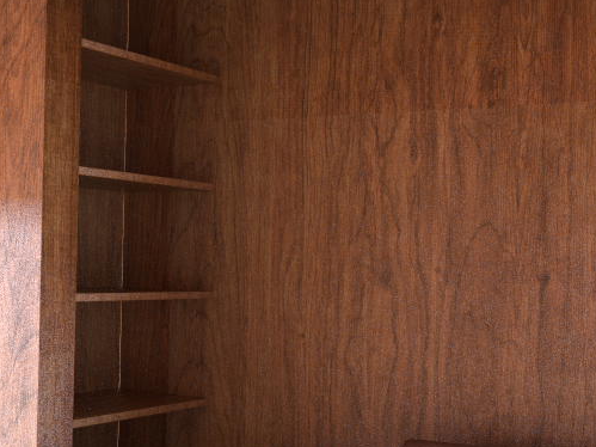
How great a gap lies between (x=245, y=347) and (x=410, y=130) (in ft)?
3.08

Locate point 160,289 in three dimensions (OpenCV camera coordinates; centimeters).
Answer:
(-49, 23, 373)

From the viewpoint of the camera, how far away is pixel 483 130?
324cm

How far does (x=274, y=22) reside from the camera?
3.65 m

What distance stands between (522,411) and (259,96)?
4.53ft

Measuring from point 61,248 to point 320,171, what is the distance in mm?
916

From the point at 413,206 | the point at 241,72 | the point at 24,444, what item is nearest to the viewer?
the point at 24,444

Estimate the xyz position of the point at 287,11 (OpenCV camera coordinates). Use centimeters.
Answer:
(-4, -71, 362)

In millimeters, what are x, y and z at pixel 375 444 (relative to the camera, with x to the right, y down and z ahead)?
(249, 708, 3372)

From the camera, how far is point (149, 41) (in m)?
3.93

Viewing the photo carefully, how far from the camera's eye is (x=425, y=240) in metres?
3.32

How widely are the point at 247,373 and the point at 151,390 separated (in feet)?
1.43

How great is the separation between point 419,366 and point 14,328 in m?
1.24

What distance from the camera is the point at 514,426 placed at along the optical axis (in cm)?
314

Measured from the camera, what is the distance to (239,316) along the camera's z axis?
3.67 m

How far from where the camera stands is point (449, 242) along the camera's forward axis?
3277 mm

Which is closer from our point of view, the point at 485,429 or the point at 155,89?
the point at 485,429

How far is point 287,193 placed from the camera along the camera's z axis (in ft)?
11.8

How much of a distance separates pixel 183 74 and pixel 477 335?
1313 mm

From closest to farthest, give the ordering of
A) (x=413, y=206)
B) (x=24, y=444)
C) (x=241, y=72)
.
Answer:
(x=24, y=444), (x=413, y=206), (x=241, y=72)

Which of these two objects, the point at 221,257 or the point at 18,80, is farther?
the point at 221,257

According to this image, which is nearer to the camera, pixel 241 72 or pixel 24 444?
pixel 24 444

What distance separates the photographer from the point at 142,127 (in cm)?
393
